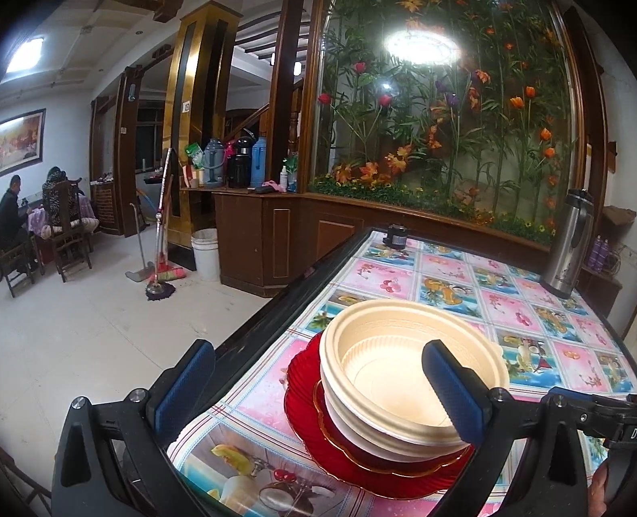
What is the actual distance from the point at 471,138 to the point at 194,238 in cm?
208.3

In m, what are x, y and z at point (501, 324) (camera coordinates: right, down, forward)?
(0.328, 0.114, 0.341)

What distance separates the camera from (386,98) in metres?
1.207

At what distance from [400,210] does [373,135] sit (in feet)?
1.599

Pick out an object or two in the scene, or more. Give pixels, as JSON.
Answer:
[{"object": "flask", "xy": [568, 247]}]

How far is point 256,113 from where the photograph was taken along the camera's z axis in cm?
165.0

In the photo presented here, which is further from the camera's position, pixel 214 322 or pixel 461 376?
pixel 214 322

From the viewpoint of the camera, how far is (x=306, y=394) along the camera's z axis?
18.9 cm

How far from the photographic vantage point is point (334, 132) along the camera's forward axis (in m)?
1.421

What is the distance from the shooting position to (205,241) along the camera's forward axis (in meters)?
1.802

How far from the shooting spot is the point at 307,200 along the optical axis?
60.28 inches

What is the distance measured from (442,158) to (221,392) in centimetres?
148.2

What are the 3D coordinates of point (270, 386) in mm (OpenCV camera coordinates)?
(-50, 132, 228)

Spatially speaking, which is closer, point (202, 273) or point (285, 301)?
point (285, 301)

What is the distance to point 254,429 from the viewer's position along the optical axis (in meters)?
0.173

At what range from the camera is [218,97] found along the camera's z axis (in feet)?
5.658

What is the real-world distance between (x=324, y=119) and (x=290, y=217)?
0.686 m

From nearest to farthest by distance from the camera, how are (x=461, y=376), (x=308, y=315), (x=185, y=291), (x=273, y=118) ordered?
(x=461, y=376) < (x=308, y=315) < (x=273, y=118) < (x=185, y=291)
